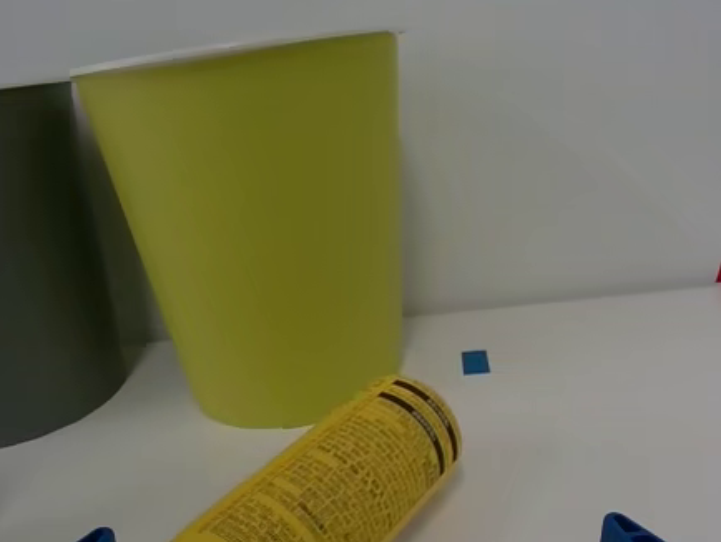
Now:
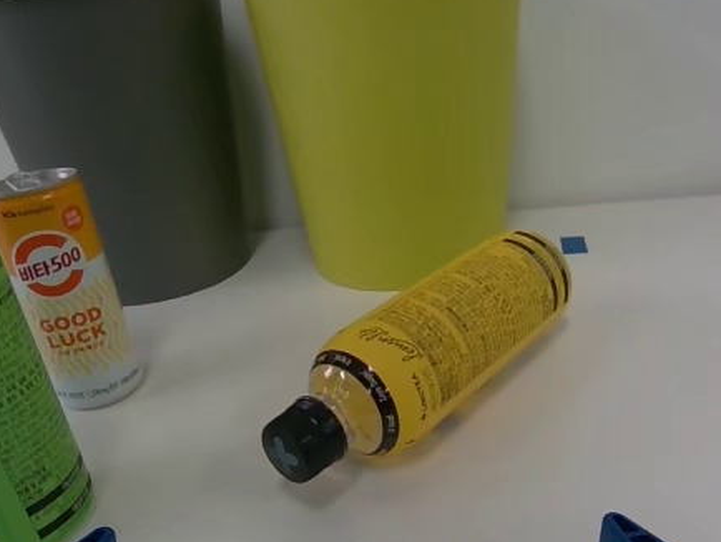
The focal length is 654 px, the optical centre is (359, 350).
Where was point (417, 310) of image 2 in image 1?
[262, 512]
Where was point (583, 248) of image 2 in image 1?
[486, 366]
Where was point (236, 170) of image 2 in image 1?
[102, 289]
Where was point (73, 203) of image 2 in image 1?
out of view
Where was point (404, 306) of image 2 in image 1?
[246, 507]
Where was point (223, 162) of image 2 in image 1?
[83, 284]
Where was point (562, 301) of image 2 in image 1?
[450, 462]
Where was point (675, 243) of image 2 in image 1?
[582, 358]
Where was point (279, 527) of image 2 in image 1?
out of view
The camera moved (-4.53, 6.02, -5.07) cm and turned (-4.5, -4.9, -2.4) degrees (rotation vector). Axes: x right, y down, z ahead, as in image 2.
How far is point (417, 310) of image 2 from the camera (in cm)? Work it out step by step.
Match in image 1: (262, 512)
Lens distortion: small
Corrected for the turn = (262, 512) rotated by (4.5, 4.9, 2.4) degrees = (314, 454)
Shift in y = 454 - 310 = 144 px
Pixels from centre = 454 - 350 = 104 px
Depth = (focal length × move down - pixels from centre × move ahead) / shift = (654 × 6.02 - 104 × (-5.07)) / 144 = (3937.08 - (-527.28)) / 144 = 4464.36 / 144 = 31.0 cm
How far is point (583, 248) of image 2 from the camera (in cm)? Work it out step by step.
Match in image 1: (486, 366)
Lens distortion: small
Corrected for the turn = (486, 366) rotated by (4.5, 4.9, 2.4) degrees = (546, 321)
Shift in y = 321 - 248 = 73 px
Pixels from centre = 321 - 350 = -29 px
Depth = (focal length × move down - pixels from centre × move ahead) / shift = (654 × 6.02 - (-29) × (-5.07)) / 73 = (3937.08 - 147.03) / 73 = 3790.05 / 73 = 51.9 cm
